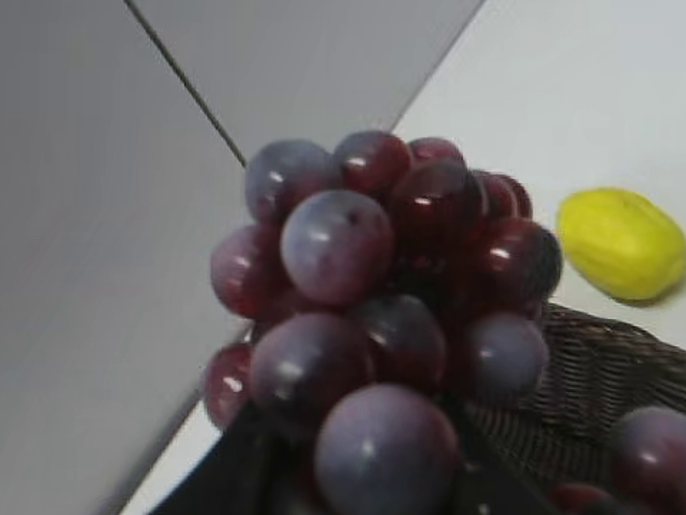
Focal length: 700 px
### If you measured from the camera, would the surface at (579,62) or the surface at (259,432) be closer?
surface at (259,432)

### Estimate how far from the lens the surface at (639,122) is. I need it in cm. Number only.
48.0

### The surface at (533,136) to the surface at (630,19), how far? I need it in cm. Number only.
12.5

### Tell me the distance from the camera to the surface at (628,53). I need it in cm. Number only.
52.0

